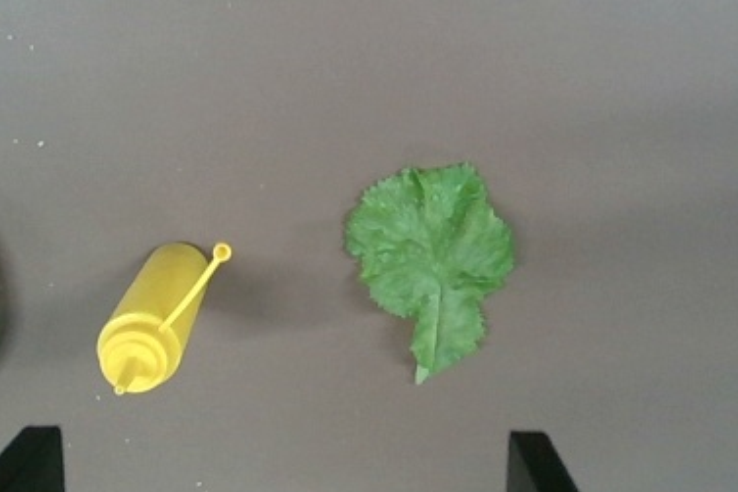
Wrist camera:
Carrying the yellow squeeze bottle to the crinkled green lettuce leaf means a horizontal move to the right in the frame.
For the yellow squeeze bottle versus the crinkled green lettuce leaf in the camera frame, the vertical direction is down.
